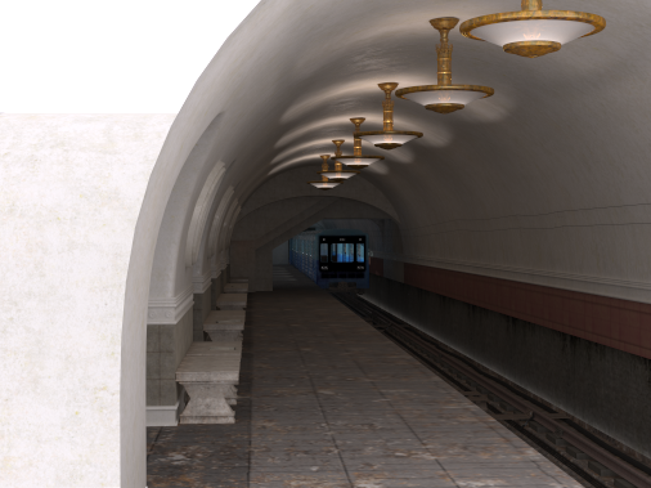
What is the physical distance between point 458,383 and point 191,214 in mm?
11846

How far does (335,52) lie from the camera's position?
39.7ft

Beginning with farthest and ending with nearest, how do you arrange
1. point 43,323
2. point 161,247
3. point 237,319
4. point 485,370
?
point 485,370, point 237,319, point 161,247, point 43,323

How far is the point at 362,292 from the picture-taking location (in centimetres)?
4715

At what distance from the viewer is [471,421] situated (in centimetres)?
1112

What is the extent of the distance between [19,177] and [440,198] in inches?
749

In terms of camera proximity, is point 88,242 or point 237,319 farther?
point 237,319

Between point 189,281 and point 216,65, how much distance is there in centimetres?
689

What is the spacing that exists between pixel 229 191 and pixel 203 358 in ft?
21.0

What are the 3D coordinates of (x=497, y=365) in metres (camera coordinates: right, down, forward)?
(3.48, 2.45, 23.16)

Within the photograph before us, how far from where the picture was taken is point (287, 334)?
21.2 m

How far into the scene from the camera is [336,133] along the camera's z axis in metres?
24.2

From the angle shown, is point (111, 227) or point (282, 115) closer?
point (111, 227)

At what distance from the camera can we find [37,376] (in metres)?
8.23

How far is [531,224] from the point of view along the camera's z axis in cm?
1926

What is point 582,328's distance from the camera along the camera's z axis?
55.2ft

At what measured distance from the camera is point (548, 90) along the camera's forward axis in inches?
540

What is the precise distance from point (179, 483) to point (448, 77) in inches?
205

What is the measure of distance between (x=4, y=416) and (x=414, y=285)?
26.5 m

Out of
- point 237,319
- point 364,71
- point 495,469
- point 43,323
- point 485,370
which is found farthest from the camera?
point 485,370

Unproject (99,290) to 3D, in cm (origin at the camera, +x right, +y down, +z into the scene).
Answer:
(-163, 34, 826)

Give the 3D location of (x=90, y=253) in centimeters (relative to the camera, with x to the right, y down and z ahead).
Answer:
(-170, 7, 828)

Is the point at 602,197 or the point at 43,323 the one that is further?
the point at 602,197
